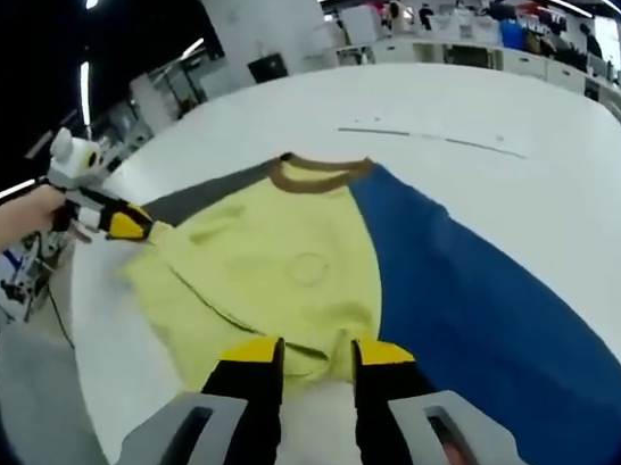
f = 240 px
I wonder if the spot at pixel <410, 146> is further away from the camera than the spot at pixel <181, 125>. no
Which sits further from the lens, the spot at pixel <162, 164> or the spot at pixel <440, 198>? spot at pixel <162, 164>
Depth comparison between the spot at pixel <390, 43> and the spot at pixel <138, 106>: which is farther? spot at pixel <138, 106>
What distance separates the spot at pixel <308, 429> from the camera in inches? 4.3
